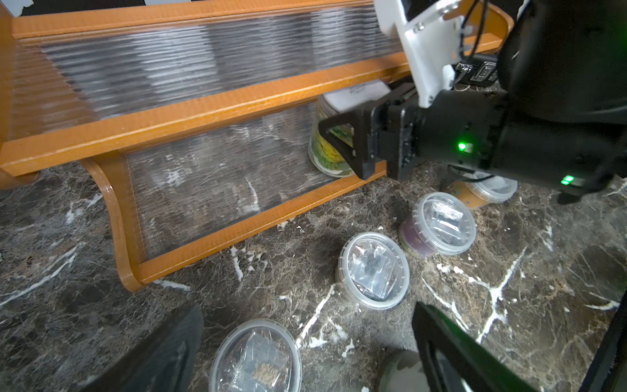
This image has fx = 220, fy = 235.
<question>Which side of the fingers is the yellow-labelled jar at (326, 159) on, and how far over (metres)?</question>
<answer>right: 0.026m</answer>
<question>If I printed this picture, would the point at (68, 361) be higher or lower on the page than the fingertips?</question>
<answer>lower</answer>
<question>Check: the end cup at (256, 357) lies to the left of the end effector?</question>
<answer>yep</answer>
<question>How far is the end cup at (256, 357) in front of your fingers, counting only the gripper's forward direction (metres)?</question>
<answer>0.037m</answer>
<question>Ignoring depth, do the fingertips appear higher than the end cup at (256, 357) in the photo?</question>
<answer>yep</answer>
